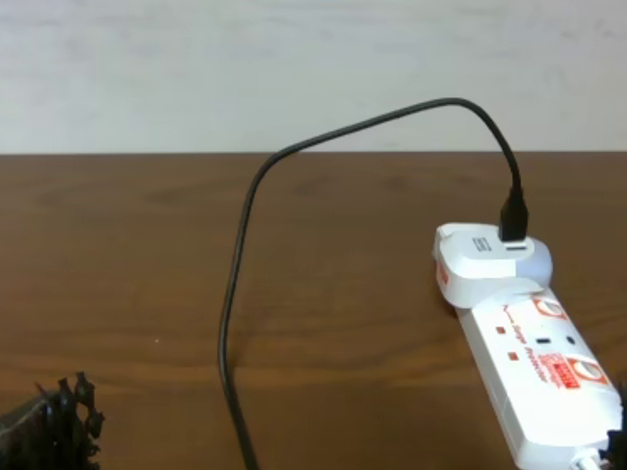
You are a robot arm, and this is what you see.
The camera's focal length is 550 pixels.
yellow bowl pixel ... Yellow bowl not found
white adapter position in the image ... (491, 256)
depth to the socket at (533, 364) ... 298 mm
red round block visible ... No
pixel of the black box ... Black box not found
point (189, 170) depth value ... 582 mm
dist point (531, 59) to point (248, 288) ... 403 mm
